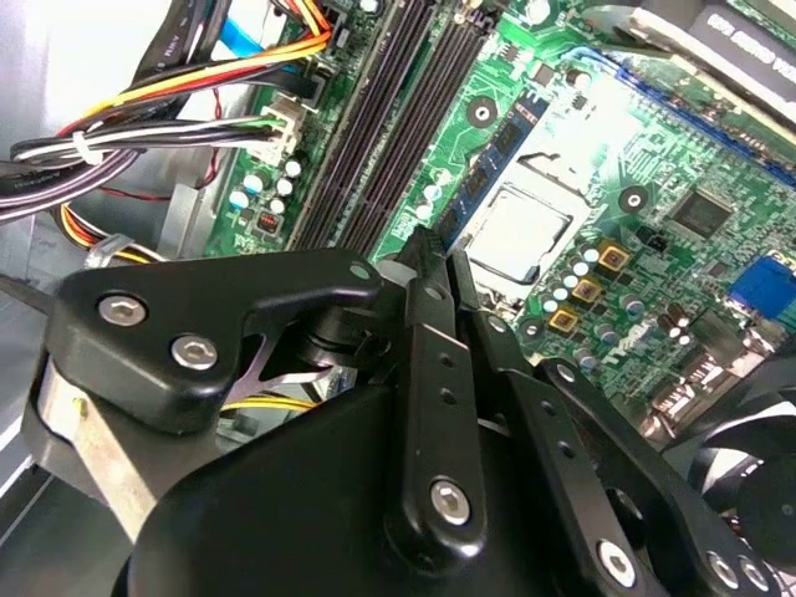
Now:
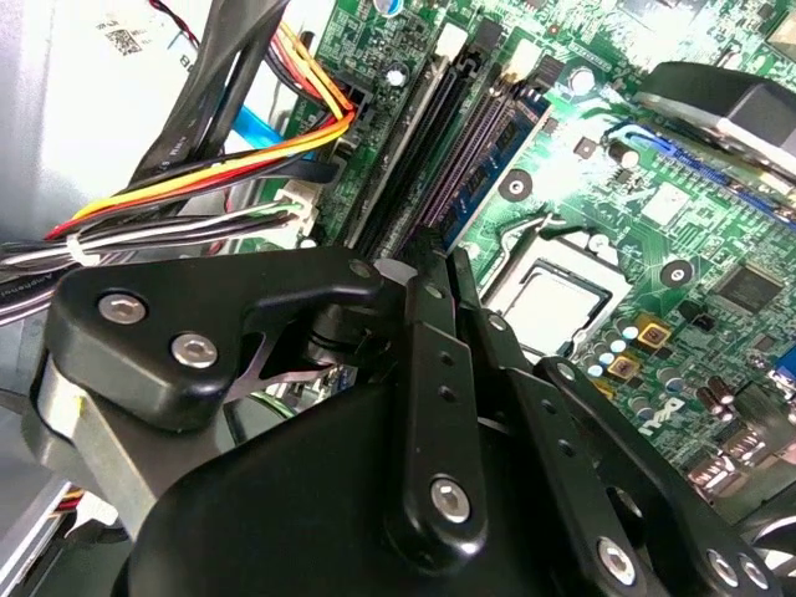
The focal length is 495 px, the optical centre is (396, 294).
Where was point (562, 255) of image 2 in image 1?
[526, 179]
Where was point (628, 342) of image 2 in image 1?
[591, 267]
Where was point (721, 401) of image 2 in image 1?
[678, 323]
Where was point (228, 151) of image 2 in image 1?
[216, 58]
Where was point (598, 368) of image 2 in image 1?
[563, 292]
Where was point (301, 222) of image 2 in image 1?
[285, 140]
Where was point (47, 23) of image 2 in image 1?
out of view
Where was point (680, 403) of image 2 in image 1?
[643, 331]
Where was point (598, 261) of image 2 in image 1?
[560, 186]
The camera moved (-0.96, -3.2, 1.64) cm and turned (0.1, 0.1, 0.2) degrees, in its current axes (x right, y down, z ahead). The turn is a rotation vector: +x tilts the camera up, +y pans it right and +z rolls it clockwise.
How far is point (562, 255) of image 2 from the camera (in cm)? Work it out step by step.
Match in image 1: (526, 179)
Lens distortion: small
Corrected for the turn = (526, 179) rotated by (-0.1, -0.1, -0.2) degrees = (525, 180)
Parallax in y = 180 - 255 = -75 px
Pixels from centre = 180 - 294 = -114 px
Depth = (focal length · move down - pixels from centre · move ahead) / parallax = (495 · (-3.2) - (-114) · 1.64) / (-75) = (-1584 - (-186.96)) / (-75) = -1397.04 / (-75) = 18.6 cm
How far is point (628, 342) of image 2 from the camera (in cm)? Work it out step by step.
Match in image 1: (591, 267)
Lens distortion: small
Corrected for the turn = (591, 267) rotated by (-0.1, -0.1, -0.2) degrees = (590, 267)
Parallax in y = 267 - 342 = -75 px
Pixels from centre = 267 - 294 = -27 px
Depth = (focal length · move down - pixels from centre · move ahead) / parallax = (495 · (-3.2) - (-27) · 1.64) / (-75) = (-1584 - (-44.28)) / (-75) = -1539.72 / (-75) = 20.5 cm
